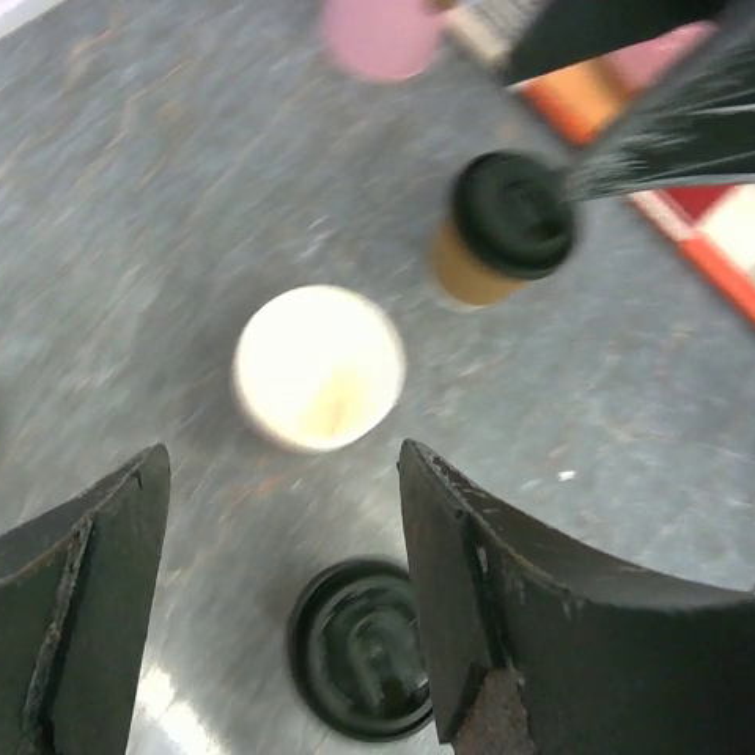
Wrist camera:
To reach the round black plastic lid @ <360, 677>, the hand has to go right.
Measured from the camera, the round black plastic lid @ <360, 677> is 0.295 m away.
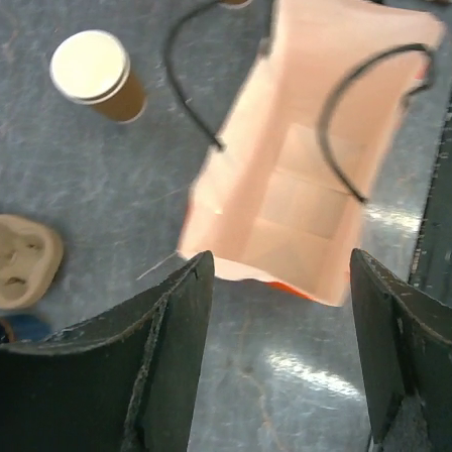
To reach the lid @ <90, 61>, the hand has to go left.
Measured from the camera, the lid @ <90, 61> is 0.466 m away.
